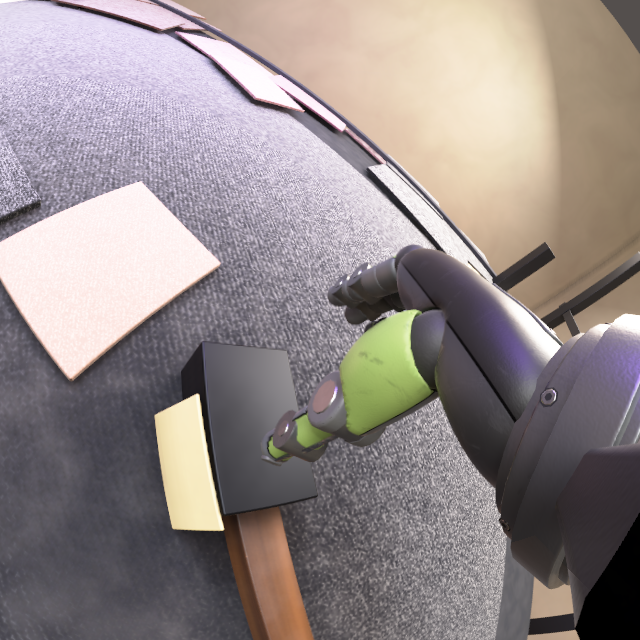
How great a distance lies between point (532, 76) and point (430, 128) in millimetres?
762

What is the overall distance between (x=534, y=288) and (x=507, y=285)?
1.236 metres

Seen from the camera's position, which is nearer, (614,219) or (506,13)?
(506,13)

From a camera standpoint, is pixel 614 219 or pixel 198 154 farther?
pixel 614 219

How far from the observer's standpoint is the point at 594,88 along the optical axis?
1.025 metres

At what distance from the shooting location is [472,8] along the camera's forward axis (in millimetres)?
1029

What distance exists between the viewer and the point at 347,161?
0.835 m

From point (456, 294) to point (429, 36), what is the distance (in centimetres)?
207.3

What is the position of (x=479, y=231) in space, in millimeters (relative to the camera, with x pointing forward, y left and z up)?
(1902, -1073, 595)

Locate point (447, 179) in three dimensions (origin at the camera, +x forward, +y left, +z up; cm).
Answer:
(176.9, -80.6, 88.8)

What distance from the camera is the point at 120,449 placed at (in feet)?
0.615

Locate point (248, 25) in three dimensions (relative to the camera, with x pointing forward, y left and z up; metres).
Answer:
(1.420, 0.470, 1.935)

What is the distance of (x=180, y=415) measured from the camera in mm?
198

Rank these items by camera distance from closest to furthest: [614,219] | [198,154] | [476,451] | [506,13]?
[476,451] < [198,154] < [506,13] < [614,219]

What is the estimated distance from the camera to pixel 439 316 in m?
0.088

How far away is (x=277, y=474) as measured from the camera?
0.196 m

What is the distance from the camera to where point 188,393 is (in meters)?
0.226

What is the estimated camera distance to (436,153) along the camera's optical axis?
169.0 cm

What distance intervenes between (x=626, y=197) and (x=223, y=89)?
2.427 metres

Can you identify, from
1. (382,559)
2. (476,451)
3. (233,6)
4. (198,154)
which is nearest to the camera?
(476,451)

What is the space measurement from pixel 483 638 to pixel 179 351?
586 millimetres

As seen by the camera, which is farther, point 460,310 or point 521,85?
point 521,85

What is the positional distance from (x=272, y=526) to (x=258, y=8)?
2468 mm
